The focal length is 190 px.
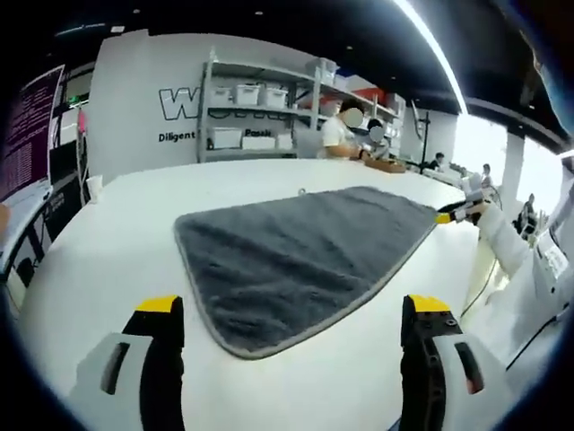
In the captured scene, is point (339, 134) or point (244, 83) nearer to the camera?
point (339, 134)

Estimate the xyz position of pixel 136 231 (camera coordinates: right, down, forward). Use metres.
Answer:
(-0.306, 0.031, 0.286)

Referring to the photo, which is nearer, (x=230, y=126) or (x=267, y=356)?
(x=267, y=356)

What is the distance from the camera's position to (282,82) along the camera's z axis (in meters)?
2.501

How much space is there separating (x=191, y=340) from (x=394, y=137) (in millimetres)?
5181

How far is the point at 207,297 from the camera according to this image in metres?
0.181

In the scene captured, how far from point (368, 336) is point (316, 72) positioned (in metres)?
2.961

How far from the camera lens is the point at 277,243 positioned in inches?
11.57

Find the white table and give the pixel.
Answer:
[108,252]

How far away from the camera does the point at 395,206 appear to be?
530 mm

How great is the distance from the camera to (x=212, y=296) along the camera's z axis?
0.183 meters

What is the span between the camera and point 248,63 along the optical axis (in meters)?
1.683

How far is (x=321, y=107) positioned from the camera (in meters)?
2.819

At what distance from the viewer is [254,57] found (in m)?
2.134

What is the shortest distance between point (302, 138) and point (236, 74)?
4.954 ft

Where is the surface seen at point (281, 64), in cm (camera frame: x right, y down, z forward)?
(-15.8, -247.8, 239.1)

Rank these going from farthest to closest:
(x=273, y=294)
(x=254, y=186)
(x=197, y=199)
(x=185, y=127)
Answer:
(x=185, y=127)
(x=254, y=186)
(x=197, y=199)
(x=273, y=294)

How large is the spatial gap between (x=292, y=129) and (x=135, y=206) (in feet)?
9.922
